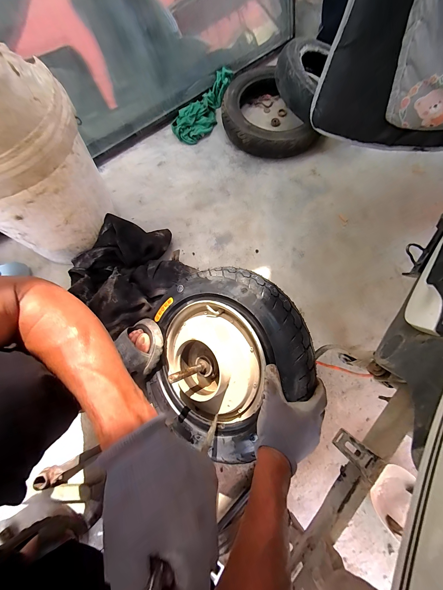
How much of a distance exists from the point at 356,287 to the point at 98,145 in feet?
3.152

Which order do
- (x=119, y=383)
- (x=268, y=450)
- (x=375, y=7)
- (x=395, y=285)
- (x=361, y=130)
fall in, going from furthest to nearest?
(x=395, y=285) > (x=361, y=130) > (x=375, y=7) > (x=268, y=450) > (x=119, y=383)

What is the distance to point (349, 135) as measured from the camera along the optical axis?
0.557m

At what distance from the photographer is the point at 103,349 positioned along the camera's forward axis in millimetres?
253

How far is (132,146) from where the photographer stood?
2.665 feet

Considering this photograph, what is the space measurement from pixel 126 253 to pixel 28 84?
1.274 ft

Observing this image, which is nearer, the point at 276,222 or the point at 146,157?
the point at 276,222

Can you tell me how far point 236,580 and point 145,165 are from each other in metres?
0.963

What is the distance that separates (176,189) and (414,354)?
761 mm

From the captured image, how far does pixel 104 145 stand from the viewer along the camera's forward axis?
77.0 centimetres

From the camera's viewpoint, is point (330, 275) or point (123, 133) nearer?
point (330, 275)

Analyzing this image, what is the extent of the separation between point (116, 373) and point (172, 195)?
26.52 inches

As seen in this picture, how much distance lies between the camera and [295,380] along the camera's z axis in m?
0.365

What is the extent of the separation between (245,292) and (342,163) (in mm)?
691

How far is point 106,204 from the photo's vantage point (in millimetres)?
610

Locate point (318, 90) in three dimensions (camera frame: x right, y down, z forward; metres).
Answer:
(0.224, -0.470, 0.517)

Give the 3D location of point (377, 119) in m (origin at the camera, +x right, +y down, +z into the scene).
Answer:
(0.355, -0.399, 0.510)

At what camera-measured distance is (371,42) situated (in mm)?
436

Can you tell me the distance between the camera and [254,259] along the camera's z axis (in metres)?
0.688

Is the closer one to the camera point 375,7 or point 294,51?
point 375,7

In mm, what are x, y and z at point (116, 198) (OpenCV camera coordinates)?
(-346, -318, 739)

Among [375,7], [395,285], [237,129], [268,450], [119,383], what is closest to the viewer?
[119,383]

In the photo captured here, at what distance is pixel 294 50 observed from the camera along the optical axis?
679mm
